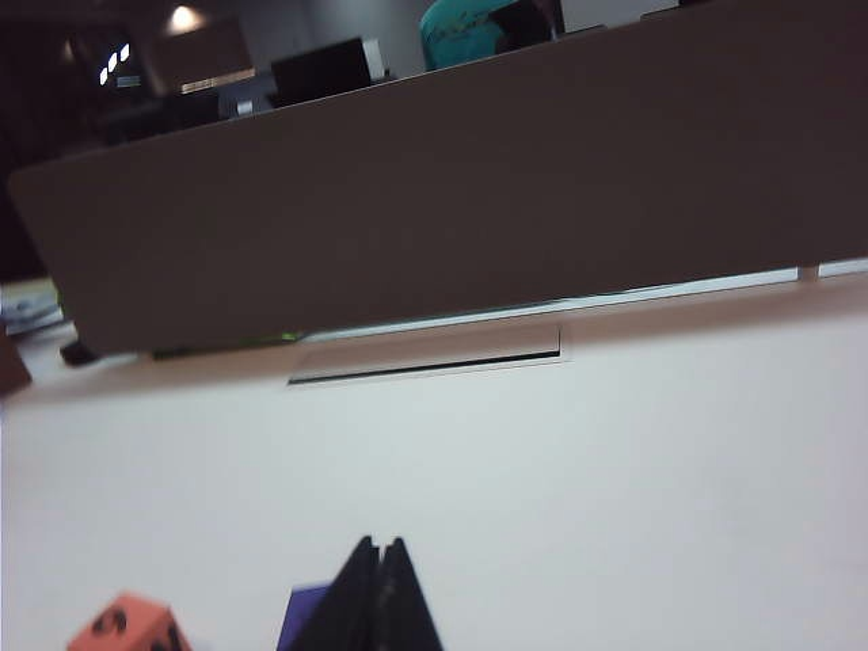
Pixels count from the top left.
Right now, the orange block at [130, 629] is 0.413 m from the gripper tips.
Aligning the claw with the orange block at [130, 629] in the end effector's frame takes 0.204 m left and 0.311 m down.
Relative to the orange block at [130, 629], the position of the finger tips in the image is higher.
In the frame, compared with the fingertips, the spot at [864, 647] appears lower.
